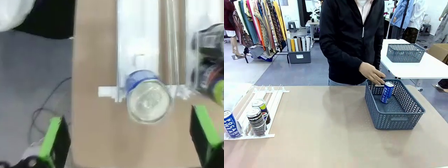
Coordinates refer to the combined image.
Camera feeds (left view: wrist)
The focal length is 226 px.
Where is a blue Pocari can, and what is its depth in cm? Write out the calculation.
Position in the image: (149, 98)
Opposite edges: (126, 99), (169, 93)
Span in the image = sqrt((169 - 126)**2 + (99 - 93)**2) = 43 px
Actual span ~ 4.8 cm
Distance = focal length * actual span / span in the image = 226 * 4.8 / 43 = 25.2 cm
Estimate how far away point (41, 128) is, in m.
1.310
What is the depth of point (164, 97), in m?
0.246
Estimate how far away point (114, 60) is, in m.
0.386
